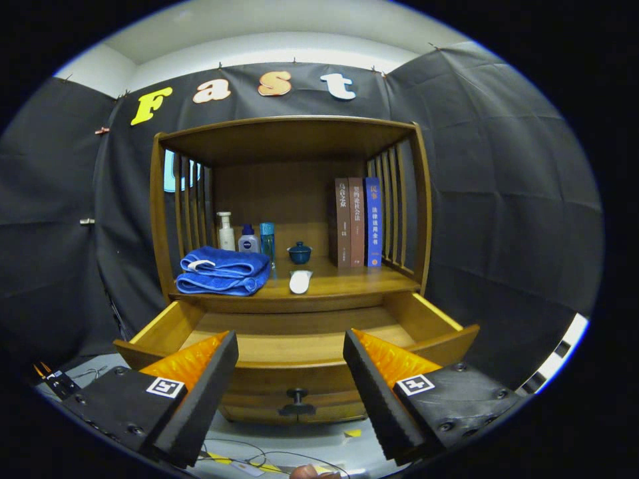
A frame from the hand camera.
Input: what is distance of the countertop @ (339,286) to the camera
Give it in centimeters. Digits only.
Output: 44.2
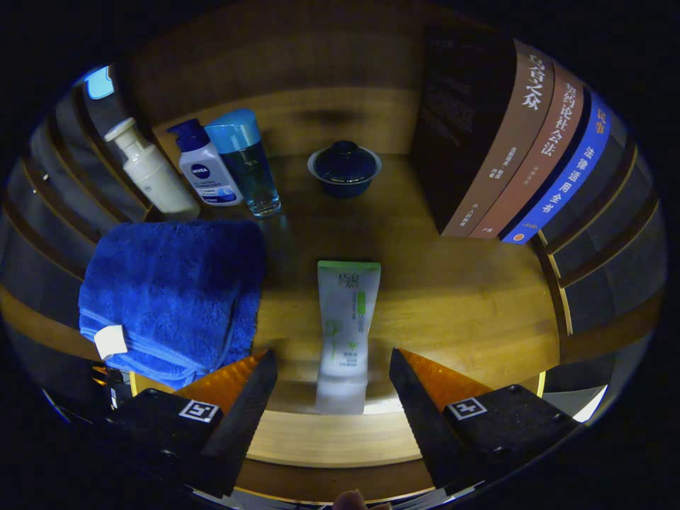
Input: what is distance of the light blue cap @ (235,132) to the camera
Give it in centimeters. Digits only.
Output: 13.5
